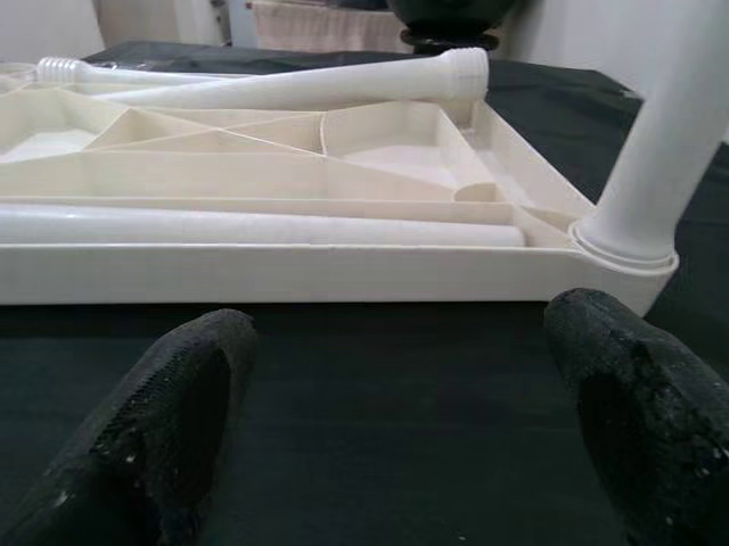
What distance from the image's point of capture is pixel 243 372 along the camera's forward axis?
90 mm

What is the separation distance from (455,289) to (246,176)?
0.574 ft

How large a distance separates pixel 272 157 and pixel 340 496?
0.789 ft

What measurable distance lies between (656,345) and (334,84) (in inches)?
16.61

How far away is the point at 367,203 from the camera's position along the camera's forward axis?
26.5cm

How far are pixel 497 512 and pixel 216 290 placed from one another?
0.507 ft

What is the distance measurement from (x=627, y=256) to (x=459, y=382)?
10.2cm

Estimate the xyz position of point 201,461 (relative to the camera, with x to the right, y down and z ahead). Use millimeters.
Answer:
(-25, 29, 73)

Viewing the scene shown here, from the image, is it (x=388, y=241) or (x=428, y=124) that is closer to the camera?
(x=388, y=241)

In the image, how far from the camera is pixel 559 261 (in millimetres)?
230

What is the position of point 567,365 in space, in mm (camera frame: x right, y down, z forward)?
(39, 17, 90)

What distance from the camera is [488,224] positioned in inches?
10.41

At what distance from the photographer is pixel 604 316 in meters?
0.082

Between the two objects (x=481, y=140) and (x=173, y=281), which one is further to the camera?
(x=481, y=140)

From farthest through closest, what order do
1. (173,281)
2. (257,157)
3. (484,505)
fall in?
(257,157)
(173,281)
(484,505)

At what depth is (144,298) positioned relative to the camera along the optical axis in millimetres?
229

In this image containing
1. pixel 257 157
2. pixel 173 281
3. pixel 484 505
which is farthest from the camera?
pixel 257 157

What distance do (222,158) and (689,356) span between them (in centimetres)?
31.3

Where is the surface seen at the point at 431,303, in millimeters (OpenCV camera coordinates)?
(37, 15, 250)

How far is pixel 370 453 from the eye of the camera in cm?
17.6

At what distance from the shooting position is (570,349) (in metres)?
0.089

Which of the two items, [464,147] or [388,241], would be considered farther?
[464,147]

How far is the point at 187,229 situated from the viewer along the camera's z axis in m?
0.239
